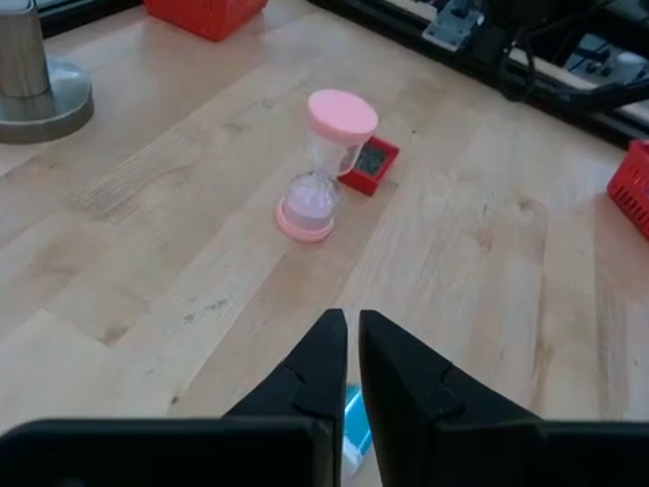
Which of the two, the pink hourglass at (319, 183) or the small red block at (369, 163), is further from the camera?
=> The small red block
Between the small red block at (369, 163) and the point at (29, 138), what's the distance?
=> Approximately 26.2cm
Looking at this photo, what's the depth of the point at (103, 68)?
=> Approximately 38.8cm
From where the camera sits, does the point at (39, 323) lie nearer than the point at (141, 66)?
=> Yes
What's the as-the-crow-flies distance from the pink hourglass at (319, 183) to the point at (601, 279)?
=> Approximately 26.6cm
